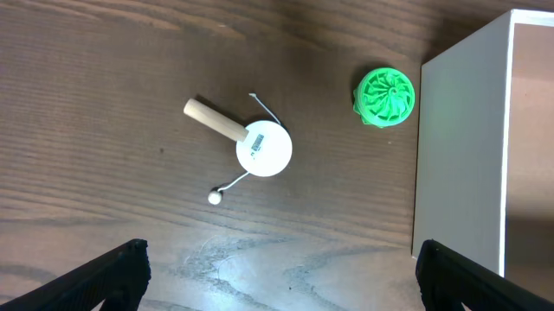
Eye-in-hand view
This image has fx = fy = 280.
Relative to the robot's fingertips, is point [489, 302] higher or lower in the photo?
lower

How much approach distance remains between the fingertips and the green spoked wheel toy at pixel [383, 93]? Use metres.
0.172 m

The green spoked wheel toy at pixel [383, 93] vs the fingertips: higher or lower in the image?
higher

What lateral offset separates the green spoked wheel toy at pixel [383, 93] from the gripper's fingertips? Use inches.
right by 3.6 in

